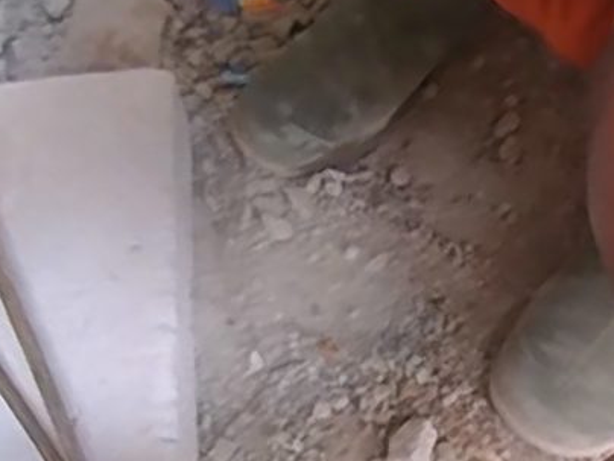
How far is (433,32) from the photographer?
0.61 m

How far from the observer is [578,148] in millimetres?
612

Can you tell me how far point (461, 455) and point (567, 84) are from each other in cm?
28.2

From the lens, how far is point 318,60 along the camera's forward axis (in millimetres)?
623

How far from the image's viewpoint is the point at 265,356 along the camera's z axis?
0.59 m

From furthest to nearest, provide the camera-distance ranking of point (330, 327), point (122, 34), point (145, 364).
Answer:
point (122, 34)
point (330, 327)
point (145, 364)

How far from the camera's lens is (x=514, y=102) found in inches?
25.40

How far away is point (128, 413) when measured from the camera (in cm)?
51.5

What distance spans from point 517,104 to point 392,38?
0.11 m

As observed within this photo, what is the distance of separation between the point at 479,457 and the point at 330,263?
0.17 meters

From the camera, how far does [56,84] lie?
63.0cm

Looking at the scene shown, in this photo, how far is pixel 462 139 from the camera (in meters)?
0.65

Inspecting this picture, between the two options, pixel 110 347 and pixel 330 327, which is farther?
pixel 330 327

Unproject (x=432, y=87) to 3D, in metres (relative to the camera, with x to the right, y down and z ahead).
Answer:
(0.096, -0.109, 0.661)

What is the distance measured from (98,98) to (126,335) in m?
0.18

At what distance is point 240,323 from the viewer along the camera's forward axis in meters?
0.61

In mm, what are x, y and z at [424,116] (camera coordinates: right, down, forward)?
(90, -87, 659)

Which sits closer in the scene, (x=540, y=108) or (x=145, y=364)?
(x=145, y=364)

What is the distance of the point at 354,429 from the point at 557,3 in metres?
0.29

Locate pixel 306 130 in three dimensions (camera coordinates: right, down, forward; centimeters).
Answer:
(0.0, -7.1, 61.9)

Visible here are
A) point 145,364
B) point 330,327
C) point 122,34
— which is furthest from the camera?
point 122,34

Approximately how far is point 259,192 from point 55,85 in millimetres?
163

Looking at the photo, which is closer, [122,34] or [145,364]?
[145,364]
